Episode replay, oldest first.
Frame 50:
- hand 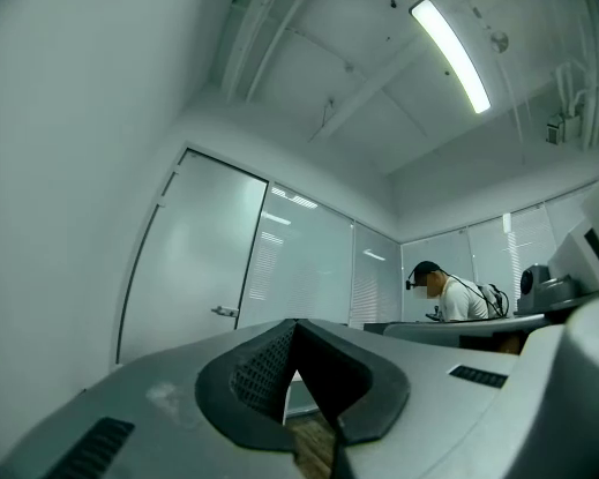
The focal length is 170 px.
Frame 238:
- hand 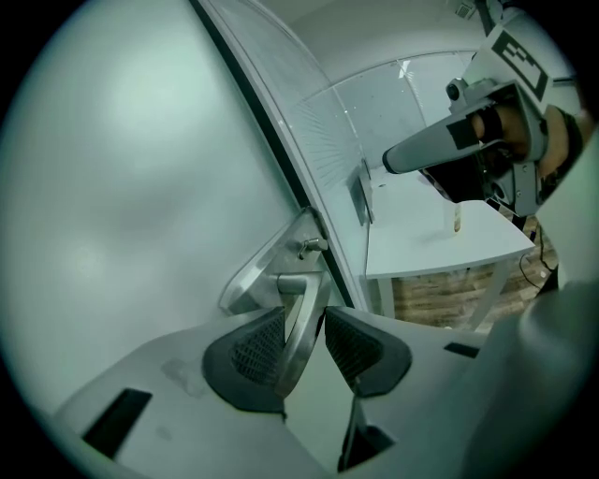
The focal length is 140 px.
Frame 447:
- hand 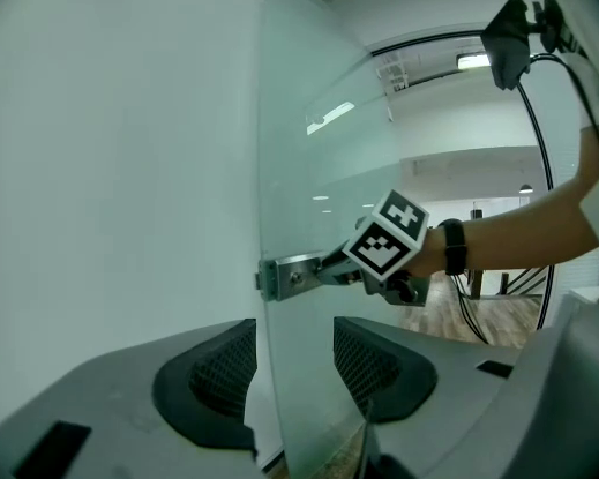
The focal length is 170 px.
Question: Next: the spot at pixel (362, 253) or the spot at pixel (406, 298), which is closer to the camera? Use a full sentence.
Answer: Looking at the spot at pixel (362, 253) and the spot at pixel (406, 298), what sits nearer the lens is the spot at pixel (362, 253).

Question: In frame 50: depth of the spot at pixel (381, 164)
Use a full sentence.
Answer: The spot at pixel (381, 164) appears at a camera distance of 2.86 meters.

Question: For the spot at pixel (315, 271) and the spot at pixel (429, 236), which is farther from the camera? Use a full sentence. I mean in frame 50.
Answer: Between the spot at pixel (429, 236) and the spot at pixel (315, 271), the one that lies farther from the camera is the spot at pixel (429, 236).

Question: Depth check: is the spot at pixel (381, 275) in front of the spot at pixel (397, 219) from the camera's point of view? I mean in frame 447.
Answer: No.

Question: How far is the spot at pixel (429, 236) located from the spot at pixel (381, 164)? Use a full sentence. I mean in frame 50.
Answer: The 3D distance between the spot at pixel (429, 236) and the spot at pixel (381, 164) comes to 1.49 meters.

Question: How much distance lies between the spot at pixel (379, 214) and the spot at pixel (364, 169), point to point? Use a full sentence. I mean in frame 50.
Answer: From the spot at pixel (379, 214) to the spot at pixel (364, 169) it is 0.80 meters.

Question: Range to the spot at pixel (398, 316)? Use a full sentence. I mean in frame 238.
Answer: The spot at pixel (398, 316) lies at roughly 0.98 meters from the camera.

